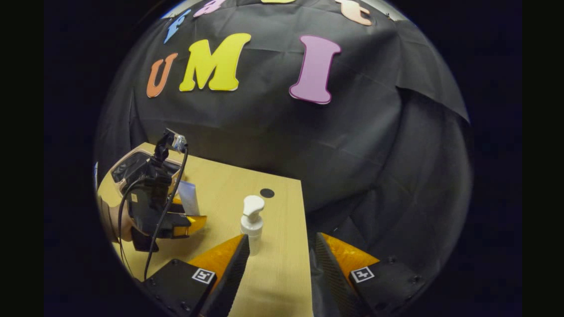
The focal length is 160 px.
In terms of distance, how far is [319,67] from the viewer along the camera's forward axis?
479mm

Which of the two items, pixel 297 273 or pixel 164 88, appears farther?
pixel 164 88

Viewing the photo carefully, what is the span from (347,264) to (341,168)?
25.74 inches

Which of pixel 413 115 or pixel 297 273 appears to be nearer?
pixel 297 273

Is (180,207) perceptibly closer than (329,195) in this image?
Yes

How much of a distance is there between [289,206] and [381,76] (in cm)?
74.1

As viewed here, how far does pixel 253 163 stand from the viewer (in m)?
0.702

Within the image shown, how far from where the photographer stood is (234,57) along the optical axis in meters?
0.500

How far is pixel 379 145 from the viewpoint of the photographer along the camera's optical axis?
63.5 centimetres

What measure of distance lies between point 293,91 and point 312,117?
13.8 centimetres

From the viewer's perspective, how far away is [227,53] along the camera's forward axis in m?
0.494

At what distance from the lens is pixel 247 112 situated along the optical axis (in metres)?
0.590

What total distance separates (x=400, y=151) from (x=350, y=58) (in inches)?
20.23

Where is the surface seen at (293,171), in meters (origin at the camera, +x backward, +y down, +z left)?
(-0.707, 0.069, -0.051)

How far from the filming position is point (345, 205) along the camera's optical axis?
799mm

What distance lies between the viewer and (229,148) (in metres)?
0.673

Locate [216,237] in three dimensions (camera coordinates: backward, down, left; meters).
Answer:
(-0.348, 0.241, 0.179)

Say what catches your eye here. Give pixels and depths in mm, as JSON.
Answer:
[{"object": "tube", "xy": [189, 197], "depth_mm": 272}, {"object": "pump bottle", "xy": [252, 223], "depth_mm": 256}]
